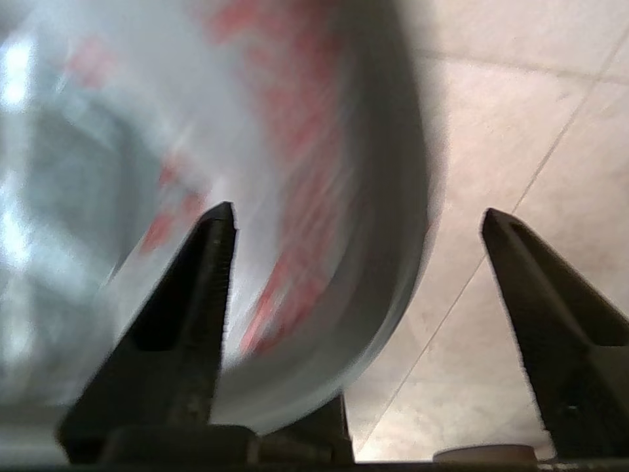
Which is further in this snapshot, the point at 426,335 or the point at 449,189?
the point at 426,335

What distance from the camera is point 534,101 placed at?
0.373 m

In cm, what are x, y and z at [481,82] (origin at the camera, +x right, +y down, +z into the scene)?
(14.5, -13.3, 36.1)

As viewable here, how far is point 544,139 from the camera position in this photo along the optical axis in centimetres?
40.2

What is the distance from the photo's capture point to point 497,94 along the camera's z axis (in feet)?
1.210

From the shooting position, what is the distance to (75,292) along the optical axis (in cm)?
19.3

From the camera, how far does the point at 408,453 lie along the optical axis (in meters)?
1.074

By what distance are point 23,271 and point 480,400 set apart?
2.827ft

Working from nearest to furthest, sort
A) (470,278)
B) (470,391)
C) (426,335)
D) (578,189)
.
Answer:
(578,189)
(470,278)
(426,335)
(470,391)

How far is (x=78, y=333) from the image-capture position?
19.3 centimetres

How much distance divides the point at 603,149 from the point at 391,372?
1.661 ft

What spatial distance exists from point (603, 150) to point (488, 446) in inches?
35.23

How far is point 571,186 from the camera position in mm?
444

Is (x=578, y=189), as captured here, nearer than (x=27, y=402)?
No

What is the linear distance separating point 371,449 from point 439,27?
3.314 feet

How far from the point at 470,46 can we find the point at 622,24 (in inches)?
4.67

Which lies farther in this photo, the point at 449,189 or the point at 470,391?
the point at 470,391

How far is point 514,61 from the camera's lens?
0.347 meters

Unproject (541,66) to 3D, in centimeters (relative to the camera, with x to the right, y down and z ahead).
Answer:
(19.3, -14.4, 34.9)

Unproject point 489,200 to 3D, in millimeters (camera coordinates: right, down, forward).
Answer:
(194, -39, 458)

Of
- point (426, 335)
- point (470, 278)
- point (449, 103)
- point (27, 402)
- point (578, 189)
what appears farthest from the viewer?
point (426, 335)

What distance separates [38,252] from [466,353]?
669mm

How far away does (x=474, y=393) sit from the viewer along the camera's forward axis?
81.9 cm
